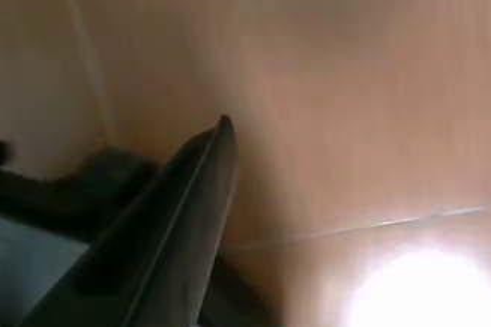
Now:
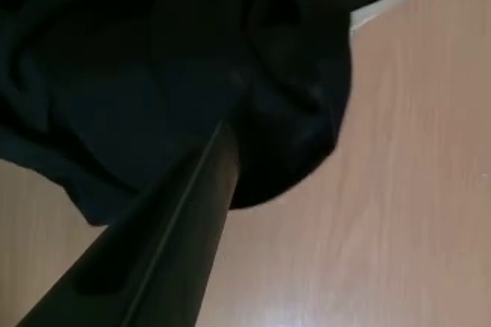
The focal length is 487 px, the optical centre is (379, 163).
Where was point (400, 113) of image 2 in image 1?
out of view
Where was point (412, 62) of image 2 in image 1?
out of view
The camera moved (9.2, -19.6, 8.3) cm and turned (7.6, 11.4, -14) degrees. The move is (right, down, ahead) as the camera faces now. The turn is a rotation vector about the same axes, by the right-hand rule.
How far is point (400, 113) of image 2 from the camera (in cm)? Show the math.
In image 1: out of view, so can't triangulate
Depth ≈ 51.1 cm
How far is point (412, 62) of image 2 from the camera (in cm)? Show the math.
In image 1: out of view, so can't triangulate
Depth ≈ 50.6 cm
